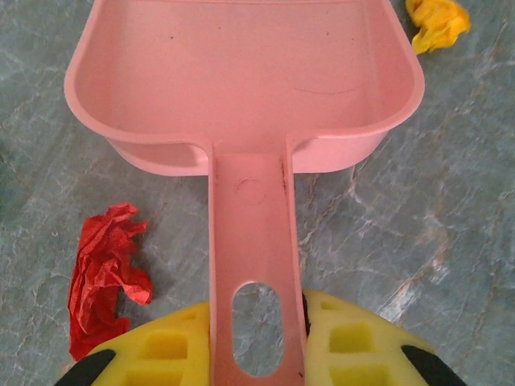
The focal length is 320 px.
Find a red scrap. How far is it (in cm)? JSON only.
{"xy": [105, 277], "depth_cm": 16.0}
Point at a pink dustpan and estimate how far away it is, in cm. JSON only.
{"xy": [241, 80], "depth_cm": 15.1}
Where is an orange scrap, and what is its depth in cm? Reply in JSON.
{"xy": [437, 22], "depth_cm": 18.7}
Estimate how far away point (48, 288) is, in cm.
19.8
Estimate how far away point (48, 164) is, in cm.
21.1
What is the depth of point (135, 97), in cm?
14.3
